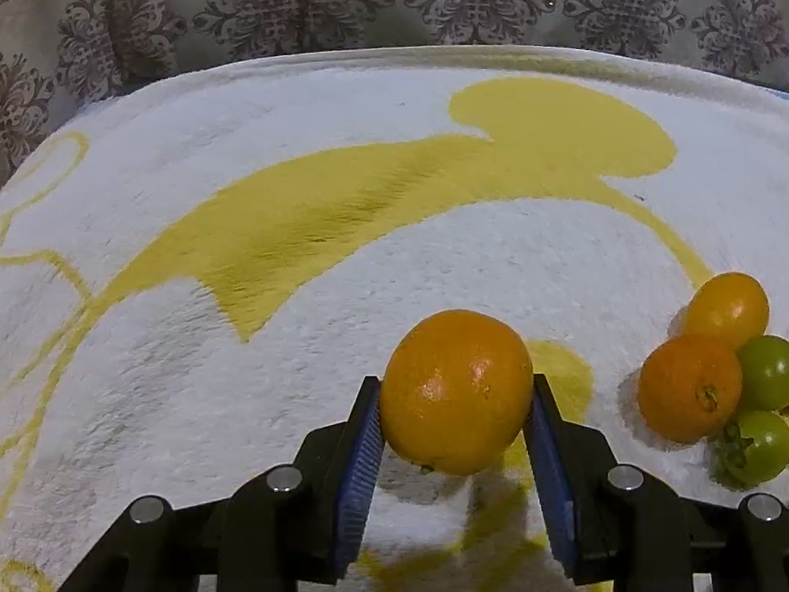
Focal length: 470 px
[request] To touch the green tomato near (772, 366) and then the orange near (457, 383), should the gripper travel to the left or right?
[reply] Left
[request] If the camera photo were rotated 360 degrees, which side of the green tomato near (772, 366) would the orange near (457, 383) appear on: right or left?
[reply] Left
